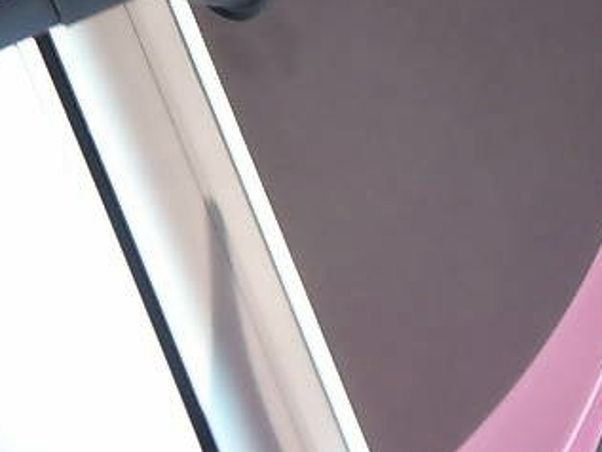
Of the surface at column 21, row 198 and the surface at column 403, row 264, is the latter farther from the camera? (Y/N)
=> Y
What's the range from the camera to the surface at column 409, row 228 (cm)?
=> 54.6
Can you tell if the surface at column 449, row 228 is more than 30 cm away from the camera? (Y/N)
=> Y
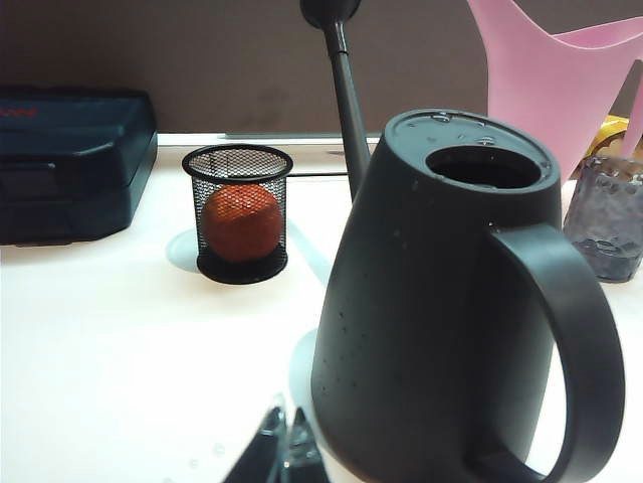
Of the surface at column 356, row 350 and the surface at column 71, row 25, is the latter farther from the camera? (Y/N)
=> Y
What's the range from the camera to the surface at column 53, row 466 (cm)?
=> 24.2
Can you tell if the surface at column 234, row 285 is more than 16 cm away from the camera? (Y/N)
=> Y
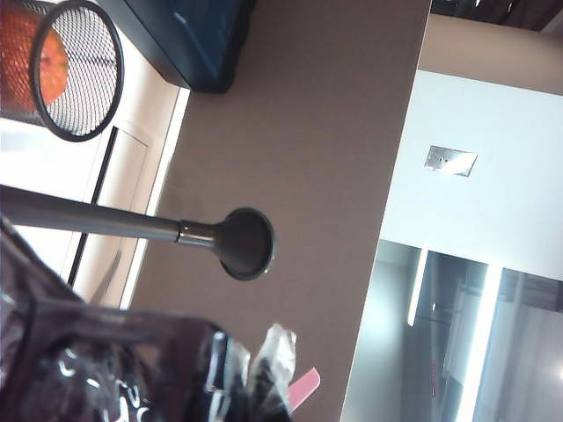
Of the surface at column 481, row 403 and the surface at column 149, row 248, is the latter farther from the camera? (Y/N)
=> N
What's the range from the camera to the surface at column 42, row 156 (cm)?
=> 37.5
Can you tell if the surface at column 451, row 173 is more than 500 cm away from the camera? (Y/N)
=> N
